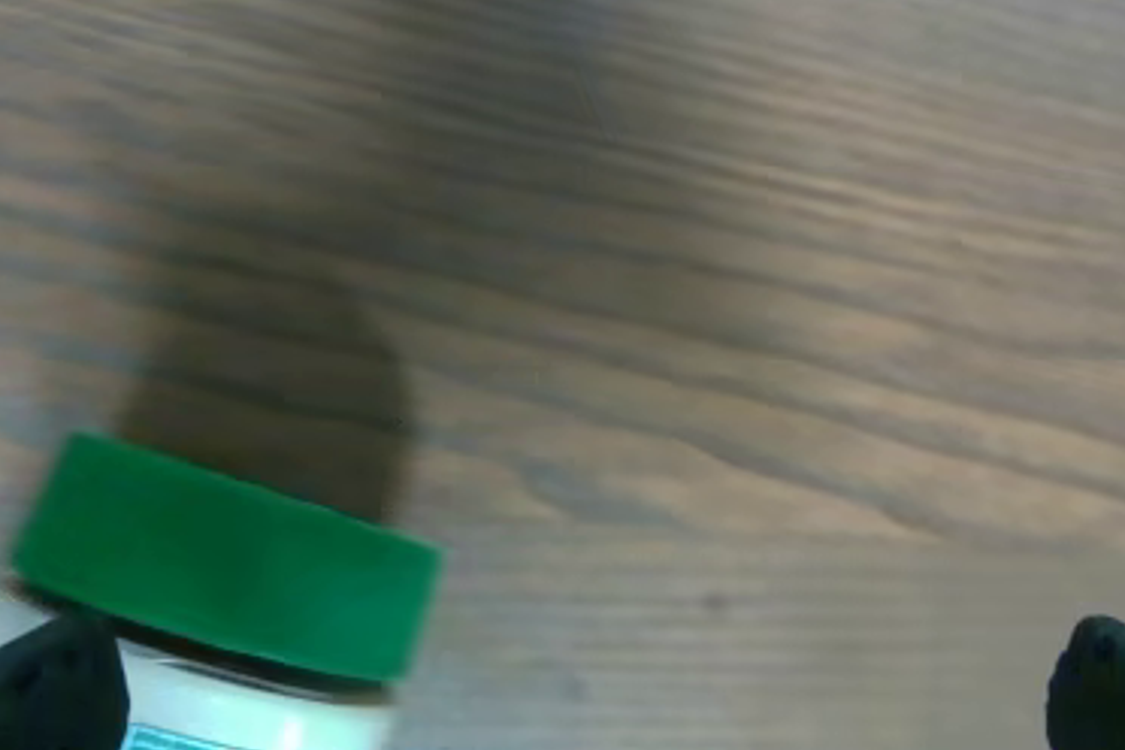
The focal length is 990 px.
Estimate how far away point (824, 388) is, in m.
0.247
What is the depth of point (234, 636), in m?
0.136
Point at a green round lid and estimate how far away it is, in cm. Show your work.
Pixel: (167, 545)
Opposite edges: (37, 502), (419, 627)
Size in pixels = sqrt((419 - 37)^2 + (627 - 502)^2) = 402 px
True size: about 5.8 cm
Depth = focal length * true size / size in pixels = 990 * 5.8 / 402 = 14.3 cm
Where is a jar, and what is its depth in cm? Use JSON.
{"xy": [261, 594], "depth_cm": 14.0}
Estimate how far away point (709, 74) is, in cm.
25.2
